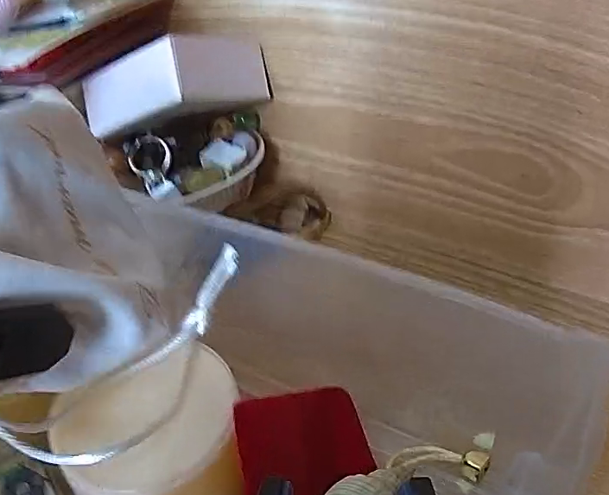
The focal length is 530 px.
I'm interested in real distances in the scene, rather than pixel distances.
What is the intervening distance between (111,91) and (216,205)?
0.273 feet

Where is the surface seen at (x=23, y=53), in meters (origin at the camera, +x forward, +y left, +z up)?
(0.225, 0.136, 0.102)

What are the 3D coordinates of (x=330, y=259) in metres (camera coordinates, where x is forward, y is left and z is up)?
(0.169, -0.008, -0.004)

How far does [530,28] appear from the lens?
213 mm

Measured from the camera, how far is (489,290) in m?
0.269

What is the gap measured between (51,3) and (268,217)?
0.186m

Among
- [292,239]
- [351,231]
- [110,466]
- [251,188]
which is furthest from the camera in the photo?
[351,231]

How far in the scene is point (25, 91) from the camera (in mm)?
244

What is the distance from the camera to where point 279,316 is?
7.82 inches

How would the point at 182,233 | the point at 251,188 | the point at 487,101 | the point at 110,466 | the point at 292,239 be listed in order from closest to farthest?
the point at 110,466
the point at 292,239
the point at 182,233
the point at 487,101
the point at 251,188

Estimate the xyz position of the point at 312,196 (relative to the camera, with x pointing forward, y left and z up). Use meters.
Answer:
(0.315, -0.004, 0.030)

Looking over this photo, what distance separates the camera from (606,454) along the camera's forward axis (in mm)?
183

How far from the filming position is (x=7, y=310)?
106 millimetres

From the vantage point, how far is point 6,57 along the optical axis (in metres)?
0.225

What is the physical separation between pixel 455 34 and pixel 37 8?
0.227 meters

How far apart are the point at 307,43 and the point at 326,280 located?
0.156 metres

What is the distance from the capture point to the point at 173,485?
0.112m

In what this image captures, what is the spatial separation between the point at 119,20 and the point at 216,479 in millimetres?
252

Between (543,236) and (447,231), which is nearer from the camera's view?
(543,236)

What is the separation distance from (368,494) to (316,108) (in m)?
0.226

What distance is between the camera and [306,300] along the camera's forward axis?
0.185 metres

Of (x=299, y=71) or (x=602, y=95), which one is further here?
(x=299, y=71)

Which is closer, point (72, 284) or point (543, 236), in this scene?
point (72, 284)
